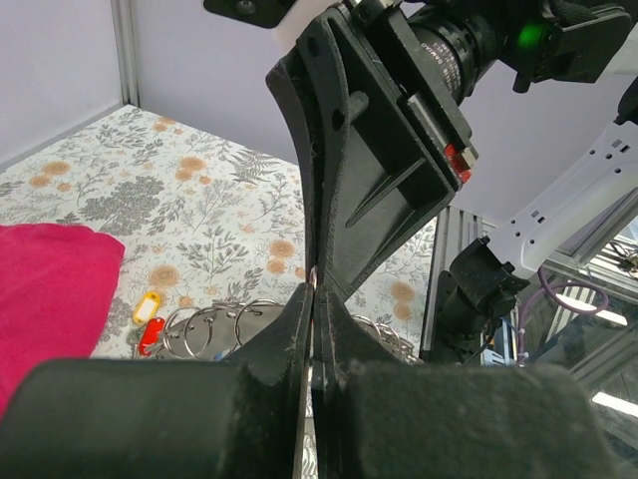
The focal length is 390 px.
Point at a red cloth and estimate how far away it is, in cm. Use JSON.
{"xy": [58, 269], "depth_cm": 47.0}
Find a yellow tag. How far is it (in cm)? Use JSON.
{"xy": [150, 304], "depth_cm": 49.2}
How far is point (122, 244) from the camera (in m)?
0.532
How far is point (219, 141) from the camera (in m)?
0.809
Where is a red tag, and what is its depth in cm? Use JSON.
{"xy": [156, 324], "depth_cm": 46.7}
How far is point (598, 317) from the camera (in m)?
0.678
